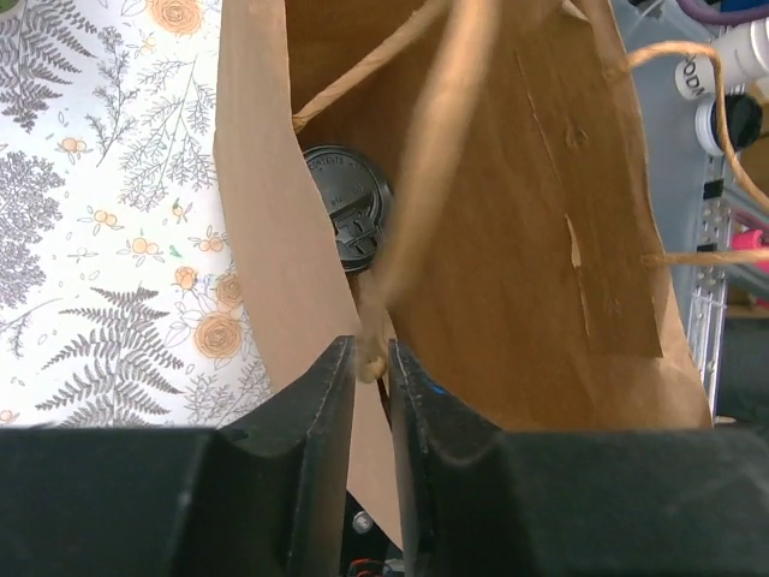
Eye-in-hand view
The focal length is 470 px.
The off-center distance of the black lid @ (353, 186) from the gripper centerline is 1.5 cm left.
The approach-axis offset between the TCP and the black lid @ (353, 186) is 18.4 cm.
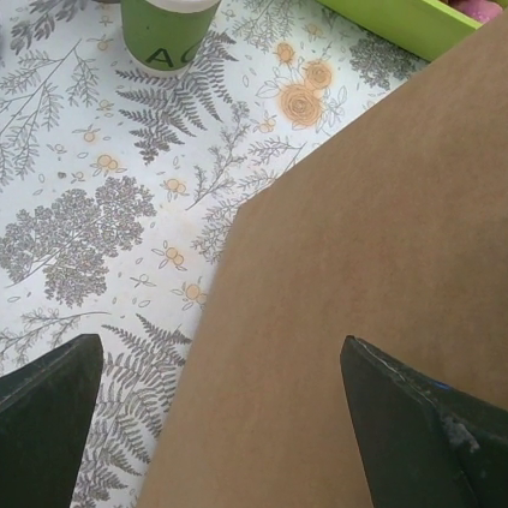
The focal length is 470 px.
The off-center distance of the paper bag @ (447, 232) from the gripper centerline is 6.5 cm right.
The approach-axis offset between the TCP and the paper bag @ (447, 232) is 1.8 cm.
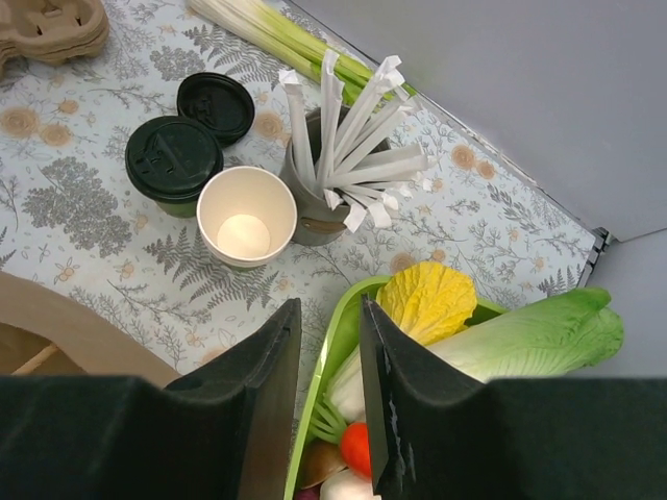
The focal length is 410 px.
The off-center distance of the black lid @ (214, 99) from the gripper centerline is 15.0 cm left.
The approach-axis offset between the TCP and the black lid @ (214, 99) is 39.3 cm.
